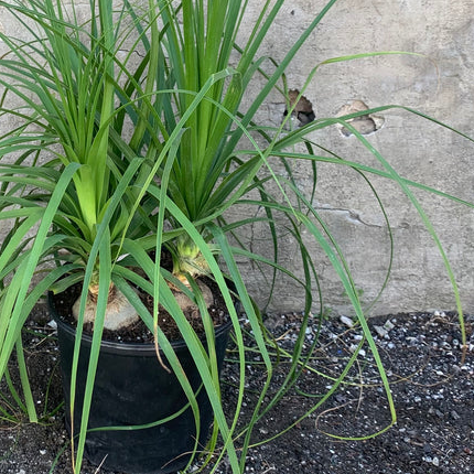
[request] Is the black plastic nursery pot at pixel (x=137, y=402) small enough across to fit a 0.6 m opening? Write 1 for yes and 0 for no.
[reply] 1
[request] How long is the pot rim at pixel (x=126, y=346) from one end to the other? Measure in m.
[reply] 0.27 m
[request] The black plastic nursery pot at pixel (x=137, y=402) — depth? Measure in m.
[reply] 1.76 m
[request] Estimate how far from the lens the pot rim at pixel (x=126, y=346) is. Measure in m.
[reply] 1.70 m
